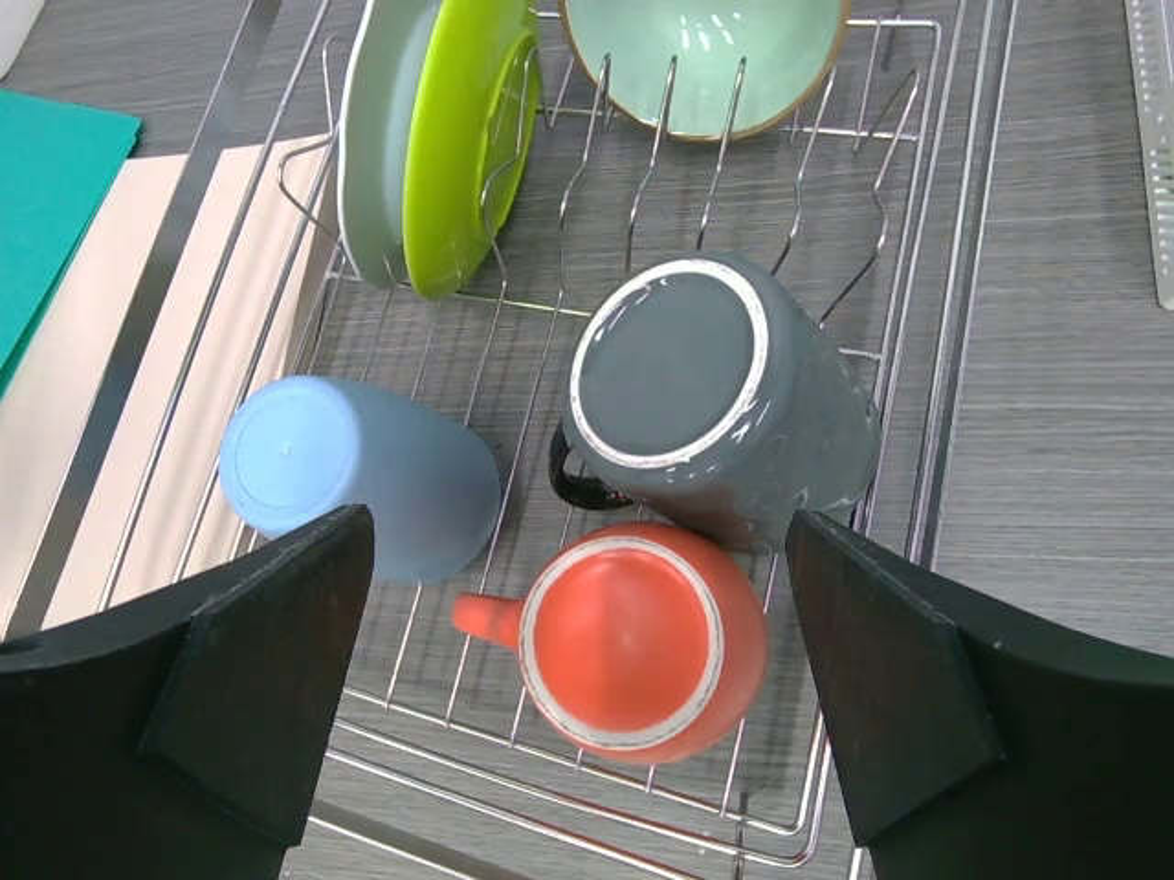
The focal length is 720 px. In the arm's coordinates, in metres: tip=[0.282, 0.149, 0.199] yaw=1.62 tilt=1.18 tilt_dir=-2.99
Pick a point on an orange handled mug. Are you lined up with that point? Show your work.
Orange handled mug: pixel (637, 633)
Spot straight below the gripper: (625, 556)
Gap right in the picture ≈ 0.003 m
Gap up in the picture ≈ -0.020 m
Picture right, in the arm's axes = (cos(yaw), sin(yaw)) = (cos(1.62), sin(1.62)) = (-0.049, 0.999)
Picture up, in the arm's axes = (-sin(yaw), cos(yaw)) = (-0.999, -0.049)
Move = gap right · picture right + gap up · picture up = 0.003 · (-0.049, 0.999) + (-0.020) · (-0.999, -0.049) = (0.020, 0.004) m
New position = tip + move = (0.282, 0.149) + (0.020, 0.004) = (0.302, 0.153) m
Length of the move = √(0.020² + 0.004²) = 0.02040 m
Lined up (within 0.02 m)? 0.02040 ≥ 0.02, so no
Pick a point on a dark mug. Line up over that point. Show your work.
Dark mug: pixel (719, 413)
Spot straight below the gripper: (625, 556)
Gap right in the picture ≈ 0.026 m
Gap up in the picture ≈ 0.044 m
Picture right, in the arm's axes = (cos(yaw), sin(yaw)) = (cos(1.62), sin(1.62)) = (-0.049, 0.999)
Picture up, in the arm's axes = (-sin(yaw), cos(yaw)) = (-0.999, -0.049)
Move = gap right · picture right + gap up · picture up = 0.026 · (-0.049, 0.999) + 0.044 · (-0.999, -0.049) = (-0.045, 0.024) m
New position = tip + move = (0.282, 0.149) + (-0.045, 0.024) = (0.237, 0.173) m
Length of the move = √((-0.045)² + 0.024²) = 0.051 m
Lined up before the move (within 0.02 m)? 0.051 ≥ 0.02, so no
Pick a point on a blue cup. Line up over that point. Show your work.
Blue cup: pixel (316, 444)
Spot straight below the gripper: (625, 556)
Gap right in the picture ≈ -0.098 m
Gap up in the picture ≈ 0.038 m
Picture right, in the arm's axes = (cos(yaw), sin(yaw)) = (cos(1.62), sin(1.62)) = (-0.049, 0.999)
Picture up, in the arm's axes = (-sin(yaw), cos(yaw)) = (-0.999, -0.049)
Move = gap right · picture right + gap up · picture up = -0.098 · (-0.049, 0.999) + 0.038 · (-0.999, -0.049) = (-0.033, -0.100) m
New position = tip + move = (0.282, 0.149) + (-0.033, -0.100) = (0.249, 0.049) m
Length of the move = √((-0.033)² + (-0.100)²) = 0.105 m
Lined up before the move (within 0.02 m)? 0.105 ≥ 0.02, so no
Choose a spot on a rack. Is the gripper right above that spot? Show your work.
Rack: pixel (437, 725)
Spot straight below the gripper: (625, 556)
Gap right in the picture ≈ -0.115 m
Gap up in the picture ≈ -0.057 m
Picture right, in the arm's axes = (cos(yaw), sin(yaw)) = (cos(1.62), sin(1.62)) = (-0.049, 0.999)
Picture up, in the arm's axes = (-sin(yaw), cos(yaw)) = (-0.999, -0.049)
Move = gap right · picture right + gap up · picture up = -0.115 · (-0.049, 0.999) + (-0.057) · (-0.999, -0.049) = (0.063, -0.112) m
New position = tip + move = (0.282, 0.149) + (0.063, -0.112) = (0.345, 0.037) m
Length of the move = √(0.063² + (-0.112)²) = 0.129 m
Lined up (within 0.02 m)? 0.129 ≥ 0.02, so no
